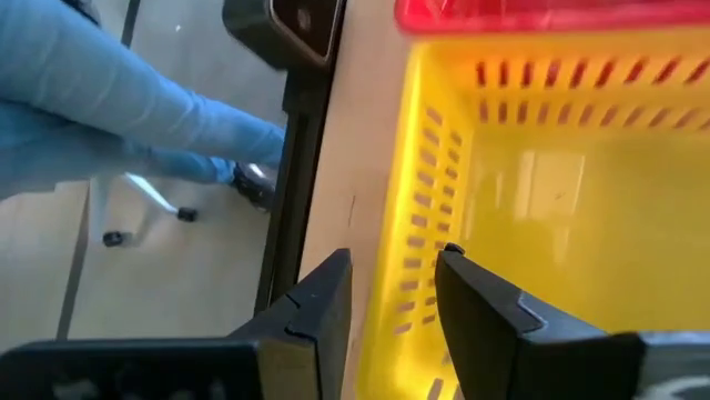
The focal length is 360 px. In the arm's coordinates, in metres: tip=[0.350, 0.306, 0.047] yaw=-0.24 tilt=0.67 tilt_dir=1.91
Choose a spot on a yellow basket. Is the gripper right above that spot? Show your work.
Yellow basket: at (550, 167)
Spot straight below the gripper: (397, 262)
Error right in the image: about 0.047 m
Error up in the image: about 0.036 m
Image right, in the arm's axes = (cos(yaw), sin(yaw)) = (cos(-0.24), sin(-0.24)) = (0.971, -0.238)
Image up, in the arm's axes = (-sin(yaw), cos(yaw)) = (0.238, 0.971)
Move = error right * image right + error up * image up = 0.047 * (0.971, -0.238) + 0.036 * (0.238, 0.971) = (0.054, 0.024) m
Goal = tip + move = (0.350, 0.306) + (0.054, 0.024) = (0.404, 0.330) m
Distance to move = sqrt(0.054^2 + 0.024^2) = 0.059 m
Lined up (within 0.02 m)? 0.059 >= 0.02, so no
